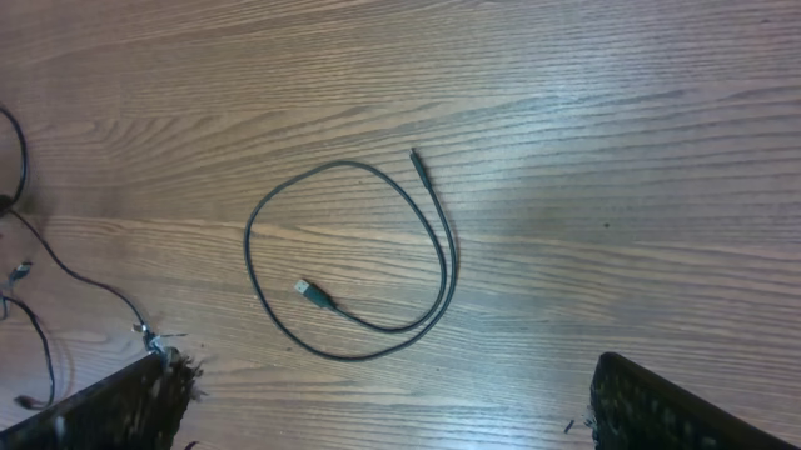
### Q: lateral offset of the small plug @ [313, 293] from the end effector's fingertips. [millimetres]
Left 89 mm.

